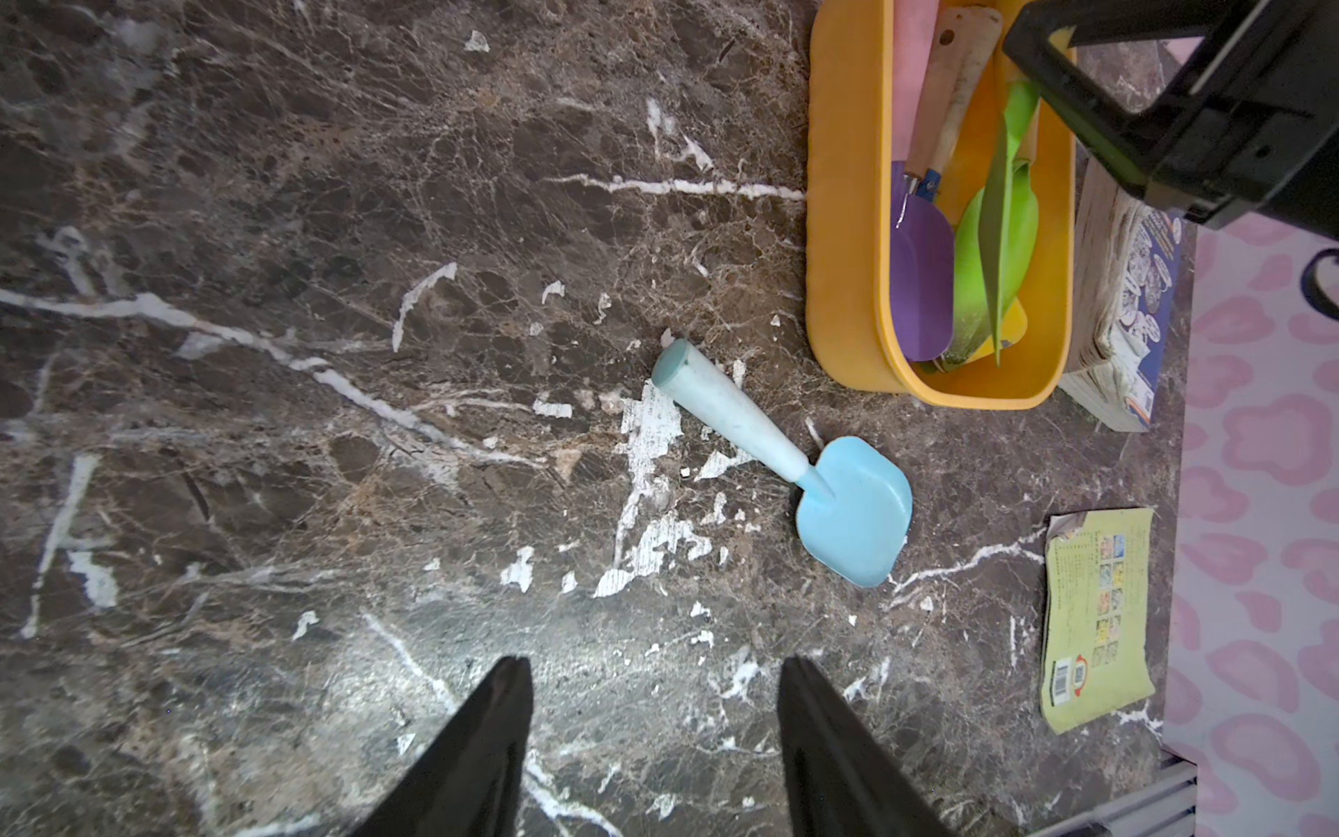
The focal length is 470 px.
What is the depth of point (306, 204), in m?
0.18
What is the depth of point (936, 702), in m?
0.34
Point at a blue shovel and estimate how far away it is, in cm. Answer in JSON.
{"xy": [853, 518], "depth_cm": 28.1}
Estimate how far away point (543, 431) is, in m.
0.21
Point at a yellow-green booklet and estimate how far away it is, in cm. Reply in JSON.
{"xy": [1095, 678], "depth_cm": 42.6}
